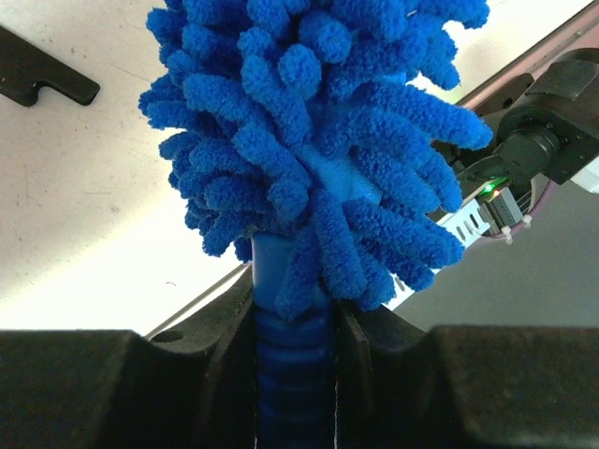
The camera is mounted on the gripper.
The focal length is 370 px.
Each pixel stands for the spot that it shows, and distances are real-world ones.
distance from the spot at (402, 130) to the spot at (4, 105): 12.8 inches
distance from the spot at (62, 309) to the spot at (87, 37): 8.7 inches
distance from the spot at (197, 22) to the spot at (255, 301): 2.8 inches
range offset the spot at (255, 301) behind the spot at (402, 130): 0.8 inches
